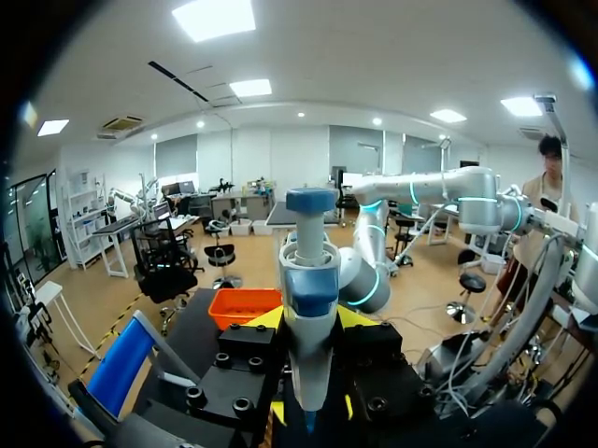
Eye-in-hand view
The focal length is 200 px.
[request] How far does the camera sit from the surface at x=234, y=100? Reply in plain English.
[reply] 2.83 m.
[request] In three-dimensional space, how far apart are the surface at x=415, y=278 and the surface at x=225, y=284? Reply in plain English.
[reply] Roughly 2.36 m.
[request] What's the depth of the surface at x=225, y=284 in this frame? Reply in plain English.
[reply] It's about 2.14 m away.
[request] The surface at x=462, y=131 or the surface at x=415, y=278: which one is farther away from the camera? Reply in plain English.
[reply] It's the surface at x=462, y=131.
